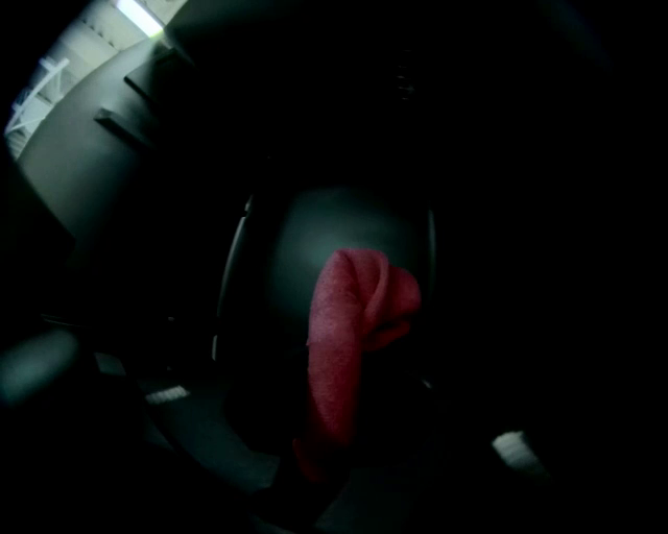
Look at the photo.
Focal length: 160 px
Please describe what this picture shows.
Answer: The picture shows a very dark scene with a folded, draped red fabric item near the centre, dim dark surfaces around it, and a bright ceiling light in the upper left corner.
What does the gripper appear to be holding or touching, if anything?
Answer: Possibly a red cloth, though the darkness makes contact unclear
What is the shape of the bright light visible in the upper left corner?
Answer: The light has a long, narrow, roughly rectangular shape.
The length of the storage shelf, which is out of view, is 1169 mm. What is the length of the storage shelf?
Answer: 1169 mm
Which object has the greater depth, the point at column 411, row 310 or the cloth at column 349, row 323? Format: JSON
Answer: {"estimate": "point at column 411, row 310"}
Based on this photo, what's the distance between the point at column 344, row 271 and the cloth at column 349, row 323? I need it in mm. A rough figure will do. Format: JSON
Answer: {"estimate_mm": 29}
